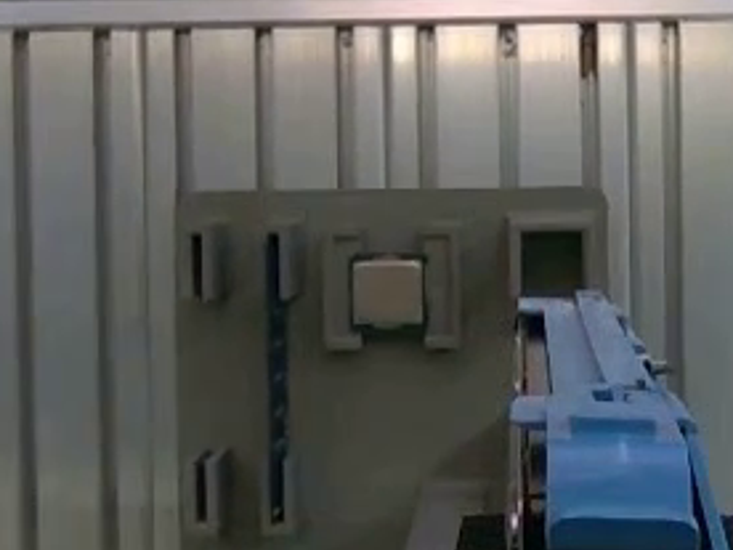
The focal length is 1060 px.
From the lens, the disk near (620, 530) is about 11.9 cm away.
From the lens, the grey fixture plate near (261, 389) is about 53.2 cm away.
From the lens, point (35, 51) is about 53.9 cm away.
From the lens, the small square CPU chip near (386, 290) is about 50.6 cm away.
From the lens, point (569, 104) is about 50.4 cm away.
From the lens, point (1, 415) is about 56.1 cm away.
